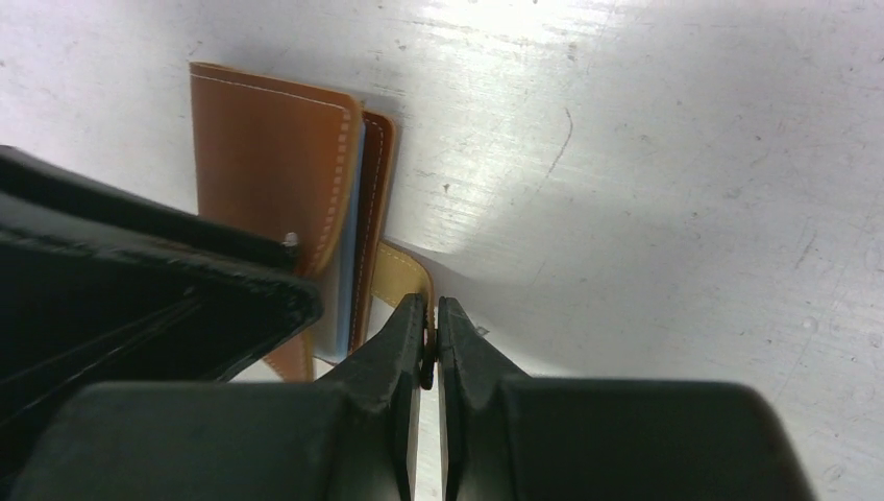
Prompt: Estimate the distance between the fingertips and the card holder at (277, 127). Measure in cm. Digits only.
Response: 7.5

